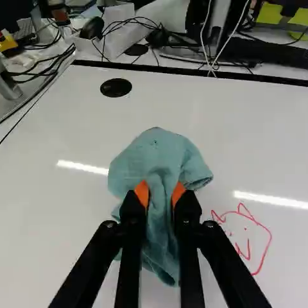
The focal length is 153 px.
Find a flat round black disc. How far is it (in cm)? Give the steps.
Position in the image: (116, 87)
Edge pixels: (99, 88), (131, 88)
Size in pixels = 131 - 99 = 32 px
Real size ≈ 9.0 cm
Distance = focal length × real size / size in pixels = 153 × 9.0 / 32 = 43.0 cm
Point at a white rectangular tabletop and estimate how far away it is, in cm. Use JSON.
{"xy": [44, 212], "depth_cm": 24.7}
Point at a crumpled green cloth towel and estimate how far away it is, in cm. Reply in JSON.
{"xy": [156, 151], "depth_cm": 15.1}
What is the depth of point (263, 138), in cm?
33.5
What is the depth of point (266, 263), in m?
0.211
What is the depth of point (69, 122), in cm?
35.5
